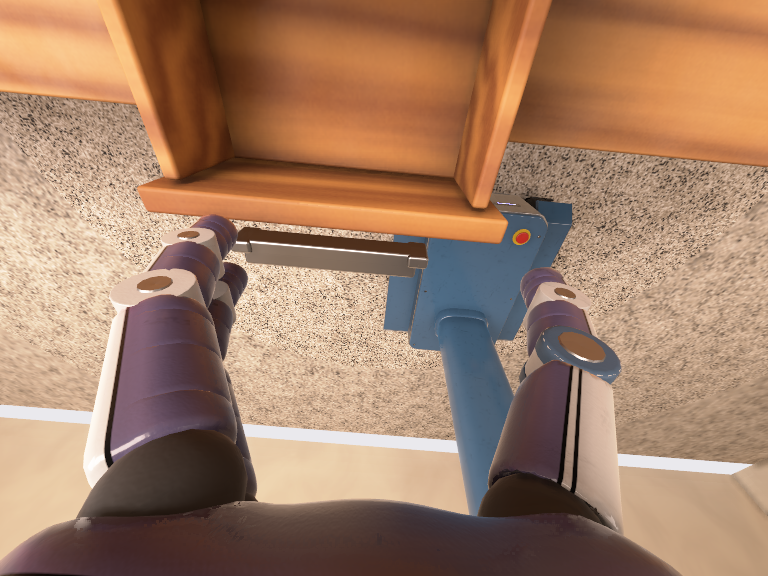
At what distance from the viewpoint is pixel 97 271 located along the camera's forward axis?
121.3 cm

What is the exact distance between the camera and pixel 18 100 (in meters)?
0.834

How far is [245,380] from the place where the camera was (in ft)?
5.472

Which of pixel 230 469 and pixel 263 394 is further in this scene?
pixel 263 394

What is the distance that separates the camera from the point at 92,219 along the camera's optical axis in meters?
1.062

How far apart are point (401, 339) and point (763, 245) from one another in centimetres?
146.1

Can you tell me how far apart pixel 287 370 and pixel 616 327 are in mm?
1738

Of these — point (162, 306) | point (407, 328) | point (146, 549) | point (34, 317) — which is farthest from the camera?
point (34, 317)

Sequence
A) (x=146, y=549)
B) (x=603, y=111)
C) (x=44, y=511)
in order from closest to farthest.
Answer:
(x=146, y=549)
(x=603, y=111)
(x=44, y=511)

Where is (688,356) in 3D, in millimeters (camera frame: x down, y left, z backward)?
(354, -1571, -1389)

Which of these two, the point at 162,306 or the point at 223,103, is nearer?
the point at 162,306

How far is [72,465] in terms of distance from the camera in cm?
187.2

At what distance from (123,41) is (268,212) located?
7.6 centimetres

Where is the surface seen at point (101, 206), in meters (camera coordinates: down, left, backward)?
(-0.311, 1.080, -1.029)

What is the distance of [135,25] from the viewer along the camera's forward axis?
0.338ft

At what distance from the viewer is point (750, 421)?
67.67 inches

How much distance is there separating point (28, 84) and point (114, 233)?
4.061 ft

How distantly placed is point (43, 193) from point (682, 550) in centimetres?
392.4

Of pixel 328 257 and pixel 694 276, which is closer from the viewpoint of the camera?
pixel 328 257

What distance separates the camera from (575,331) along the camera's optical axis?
0.274 feet

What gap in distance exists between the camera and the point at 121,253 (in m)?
1.151

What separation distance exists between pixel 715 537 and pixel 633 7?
129.55 inches

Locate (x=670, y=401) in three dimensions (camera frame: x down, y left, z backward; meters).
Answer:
(0.685, -1.730, -1.625)
